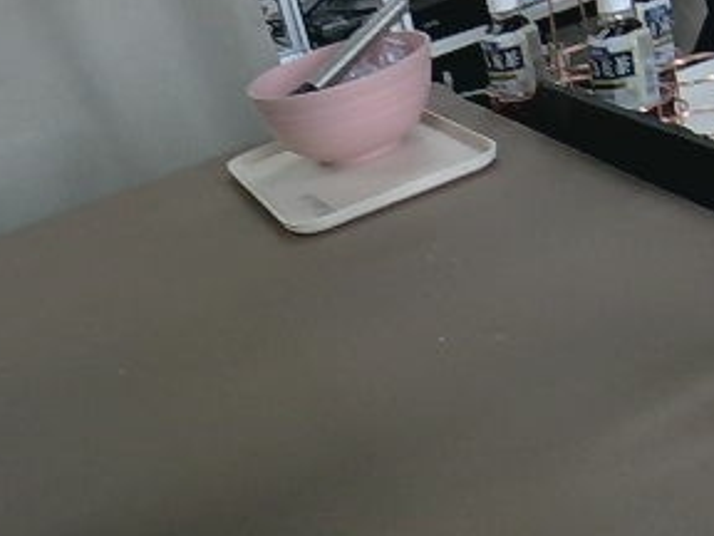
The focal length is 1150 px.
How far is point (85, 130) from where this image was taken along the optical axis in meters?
1.944

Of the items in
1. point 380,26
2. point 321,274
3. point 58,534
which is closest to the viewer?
point 58,534

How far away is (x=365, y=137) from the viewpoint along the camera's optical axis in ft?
3.840

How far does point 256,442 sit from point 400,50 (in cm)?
63.8

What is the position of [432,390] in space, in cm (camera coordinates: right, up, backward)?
(4.8, -7.8, -72.7)

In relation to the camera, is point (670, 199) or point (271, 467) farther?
point (670, 199)

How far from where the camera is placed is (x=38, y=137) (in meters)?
1.927

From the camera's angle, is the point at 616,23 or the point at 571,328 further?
the point at 616,23

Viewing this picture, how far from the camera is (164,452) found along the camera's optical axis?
754mm

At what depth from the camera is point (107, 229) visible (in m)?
1.239

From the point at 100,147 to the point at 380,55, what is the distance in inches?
33.13

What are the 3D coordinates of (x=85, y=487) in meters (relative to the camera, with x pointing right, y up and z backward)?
(-0.177, -0.143, -0.742)

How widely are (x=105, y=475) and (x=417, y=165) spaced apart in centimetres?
51.2

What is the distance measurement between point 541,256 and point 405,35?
469mm

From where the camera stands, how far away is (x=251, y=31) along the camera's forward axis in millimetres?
1985

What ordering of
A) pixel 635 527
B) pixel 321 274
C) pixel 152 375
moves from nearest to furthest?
1. pixel 635 527
2. pixel 152 375
3. pixel 321 274

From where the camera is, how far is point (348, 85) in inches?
44.46

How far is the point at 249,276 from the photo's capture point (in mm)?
1000

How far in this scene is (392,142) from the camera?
1.188 m

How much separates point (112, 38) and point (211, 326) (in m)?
1.125

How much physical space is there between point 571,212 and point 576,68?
0.253m

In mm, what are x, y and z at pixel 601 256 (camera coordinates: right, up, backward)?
(178, 8, -836)
